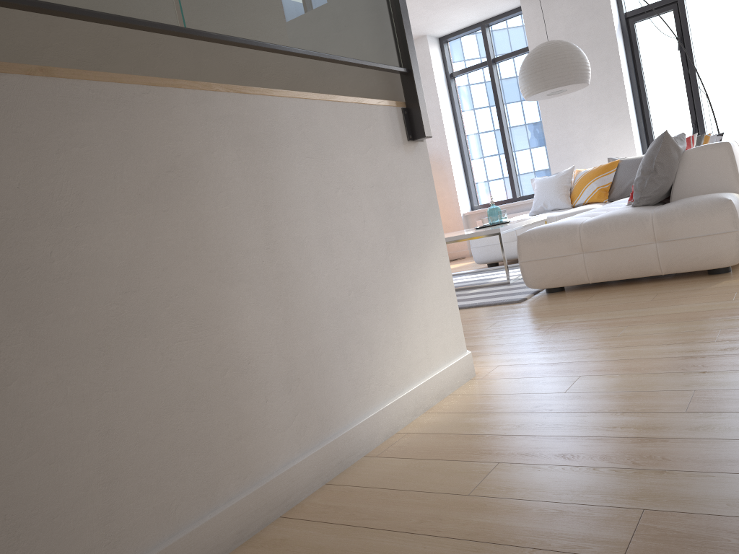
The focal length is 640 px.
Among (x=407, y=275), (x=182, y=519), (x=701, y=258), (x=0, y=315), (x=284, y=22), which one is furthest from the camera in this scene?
(x=701, y=258)

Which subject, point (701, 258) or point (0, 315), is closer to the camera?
point (0, 315)

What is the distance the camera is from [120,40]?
2188mm

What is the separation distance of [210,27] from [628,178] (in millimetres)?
5593

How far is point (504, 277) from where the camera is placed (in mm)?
5374

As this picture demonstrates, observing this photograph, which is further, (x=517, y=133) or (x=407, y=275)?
(x=517, y=133)

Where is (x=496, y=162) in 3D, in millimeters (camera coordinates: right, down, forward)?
(1725, -1558, 8718)

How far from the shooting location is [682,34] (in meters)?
7.23

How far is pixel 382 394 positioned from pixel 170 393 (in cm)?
78

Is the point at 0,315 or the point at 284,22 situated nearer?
the point at 0,315

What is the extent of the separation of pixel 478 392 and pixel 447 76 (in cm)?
728

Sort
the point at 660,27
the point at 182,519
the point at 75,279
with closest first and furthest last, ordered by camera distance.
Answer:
the point at 75,279 → the point at 182,519 → the point at 660,27

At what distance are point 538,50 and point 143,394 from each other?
494cm

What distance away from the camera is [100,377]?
1221mm

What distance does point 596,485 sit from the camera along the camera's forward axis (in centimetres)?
136

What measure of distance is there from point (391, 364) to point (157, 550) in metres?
0.94

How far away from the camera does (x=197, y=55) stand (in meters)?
2.24

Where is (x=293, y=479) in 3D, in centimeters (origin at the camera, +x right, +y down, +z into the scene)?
(-19, 50, 159)

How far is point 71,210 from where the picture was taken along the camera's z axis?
1214 millimetres

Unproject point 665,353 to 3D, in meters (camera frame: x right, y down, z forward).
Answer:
(1.03, 0.27, 2.23)

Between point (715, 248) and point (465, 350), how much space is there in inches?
73.3

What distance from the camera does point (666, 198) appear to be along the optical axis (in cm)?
444

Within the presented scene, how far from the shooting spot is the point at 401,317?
2.11 m
